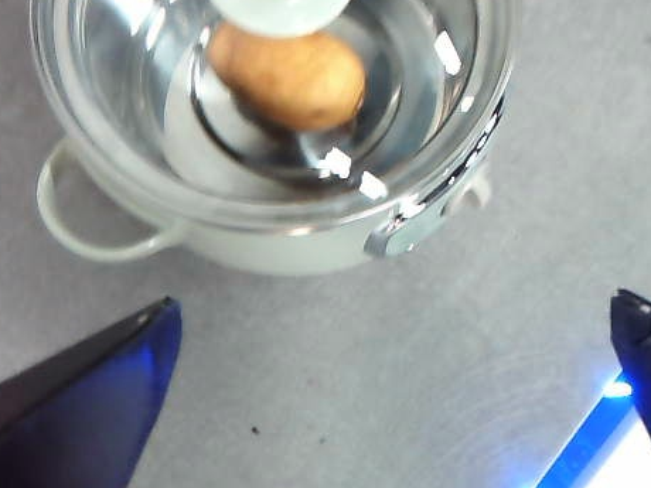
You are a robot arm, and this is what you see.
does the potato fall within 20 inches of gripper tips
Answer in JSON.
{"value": true}

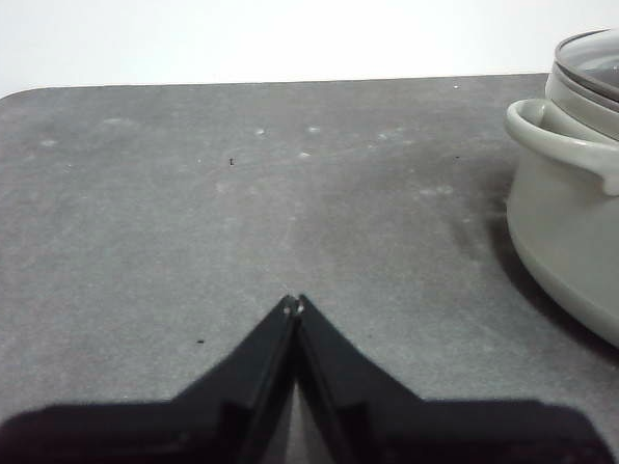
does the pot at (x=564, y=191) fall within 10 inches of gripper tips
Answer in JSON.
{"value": true}

